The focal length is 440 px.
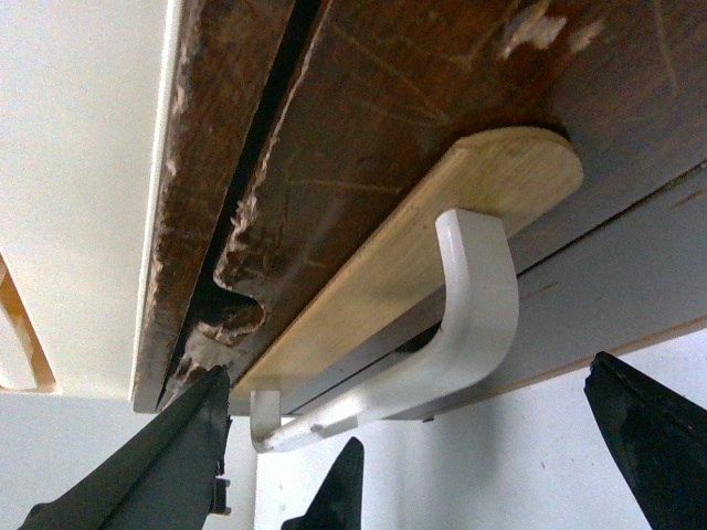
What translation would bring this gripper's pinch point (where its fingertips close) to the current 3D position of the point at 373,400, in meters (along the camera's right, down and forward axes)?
(-0.003, 0.008, 0.004)

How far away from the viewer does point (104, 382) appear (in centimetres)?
20.9

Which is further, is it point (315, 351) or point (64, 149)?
point (315, 351)

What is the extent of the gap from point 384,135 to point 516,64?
0.87 inches

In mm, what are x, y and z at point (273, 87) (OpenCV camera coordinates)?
(-12, -28, 68)

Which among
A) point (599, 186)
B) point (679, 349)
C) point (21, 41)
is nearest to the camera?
point (21, 41)

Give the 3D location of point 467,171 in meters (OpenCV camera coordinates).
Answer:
(0.020, -0.017, 0.077)

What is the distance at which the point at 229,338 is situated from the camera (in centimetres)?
15.6

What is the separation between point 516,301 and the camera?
0.080m

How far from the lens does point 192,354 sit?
169mm

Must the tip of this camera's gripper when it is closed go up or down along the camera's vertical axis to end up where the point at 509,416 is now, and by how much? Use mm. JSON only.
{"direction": "down", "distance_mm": 72}

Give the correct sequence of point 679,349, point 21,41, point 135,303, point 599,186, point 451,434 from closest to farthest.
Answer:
point 21,41 < point 599,186 < point 135,303 < point 679,349 < point 451,434

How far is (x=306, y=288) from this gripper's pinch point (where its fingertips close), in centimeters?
3.4

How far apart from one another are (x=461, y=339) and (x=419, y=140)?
0.116ft

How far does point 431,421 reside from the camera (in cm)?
35.4

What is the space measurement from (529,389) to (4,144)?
274 mm

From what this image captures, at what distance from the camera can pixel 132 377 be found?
0.200 metres

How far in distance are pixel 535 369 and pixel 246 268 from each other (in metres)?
0.183

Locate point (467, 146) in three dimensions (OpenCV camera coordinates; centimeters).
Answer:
(1.9, -2.1, 7.3)

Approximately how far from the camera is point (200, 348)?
0.163 metres

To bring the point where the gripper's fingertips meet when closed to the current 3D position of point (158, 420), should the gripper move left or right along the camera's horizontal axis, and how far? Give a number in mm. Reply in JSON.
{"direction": "left", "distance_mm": 43}

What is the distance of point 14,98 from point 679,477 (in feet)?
0.424

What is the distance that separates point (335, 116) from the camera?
0.070 metres

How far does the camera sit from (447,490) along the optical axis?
32.3cm

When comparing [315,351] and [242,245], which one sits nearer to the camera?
[242,245]

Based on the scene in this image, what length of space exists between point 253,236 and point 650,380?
8.7 centimetres

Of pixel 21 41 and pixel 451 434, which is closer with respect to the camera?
pixel 21 41
